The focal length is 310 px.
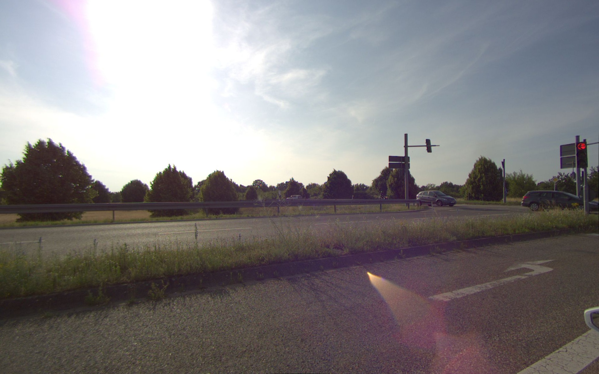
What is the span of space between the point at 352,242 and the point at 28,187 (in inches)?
829

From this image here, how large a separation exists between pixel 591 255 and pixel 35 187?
25.0 meters

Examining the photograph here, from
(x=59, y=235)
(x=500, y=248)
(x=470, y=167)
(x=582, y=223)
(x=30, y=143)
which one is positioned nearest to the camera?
(x=500, y=248)

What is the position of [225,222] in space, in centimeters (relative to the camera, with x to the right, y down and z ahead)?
(-298, 126, 1194)

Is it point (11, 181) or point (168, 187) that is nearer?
point (11, 181)

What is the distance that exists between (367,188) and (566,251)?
64.6m

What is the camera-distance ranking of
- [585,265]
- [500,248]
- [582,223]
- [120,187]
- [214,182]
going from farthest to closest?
[120,187], [214,182], [582,223], [500,248], [585,265]

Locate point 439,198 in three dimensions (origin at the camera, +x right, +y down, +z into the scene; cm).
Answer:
(1379, 87, 3072)

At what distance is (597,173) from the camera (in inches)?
2754

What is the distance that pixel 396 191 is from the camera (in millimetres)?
62083

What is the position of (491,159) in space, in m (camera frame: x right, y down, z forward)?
(32.35, -4.92, 52.37)

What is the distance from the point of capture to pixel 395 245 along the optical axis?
7.16 metres

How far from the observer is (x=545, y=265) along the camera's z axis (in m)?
6.04

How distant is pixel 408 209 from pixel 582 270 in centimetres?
1478

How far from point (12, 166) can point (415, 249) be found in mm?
21992

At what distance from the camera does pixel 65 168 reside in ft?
66.0

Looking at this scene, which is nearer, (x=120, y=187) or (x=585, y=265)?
(x=585, y=265)

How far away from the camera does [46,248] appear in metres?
7.01

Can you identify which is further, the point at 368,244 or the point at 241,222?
the point at 241,222

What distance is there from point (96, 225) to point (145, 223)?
1508 mm

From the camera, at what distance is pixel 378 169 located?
257 feet

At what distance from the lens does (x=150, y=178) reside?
1205 inches

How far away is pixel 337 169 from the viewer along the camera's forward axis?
73.3 m
